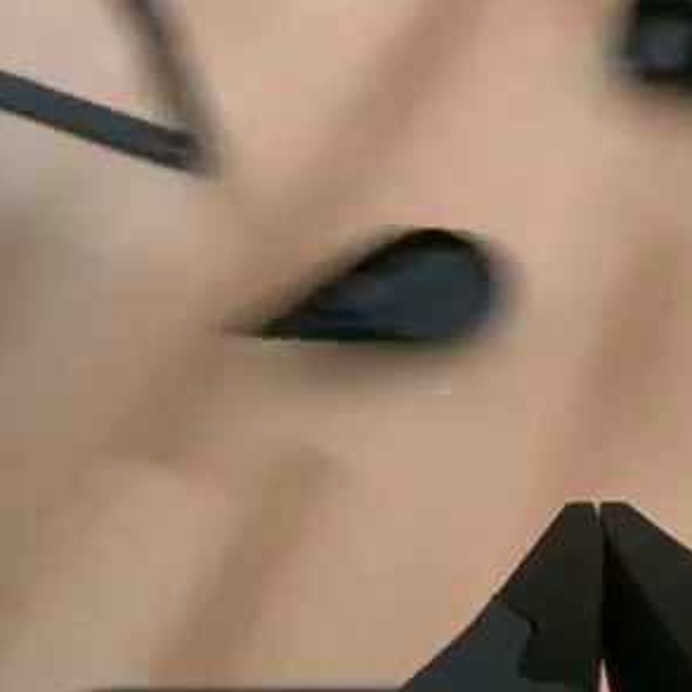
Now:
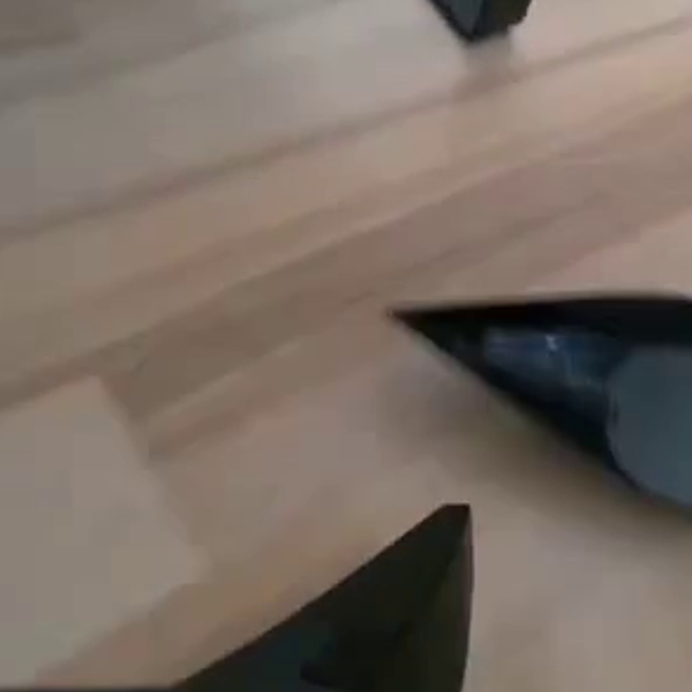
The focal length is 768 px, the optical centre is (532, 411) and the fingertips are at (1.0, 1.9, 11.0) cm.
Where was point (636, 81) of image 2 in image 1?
[302, 126]
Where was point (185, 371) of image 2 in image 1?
[160, 429]
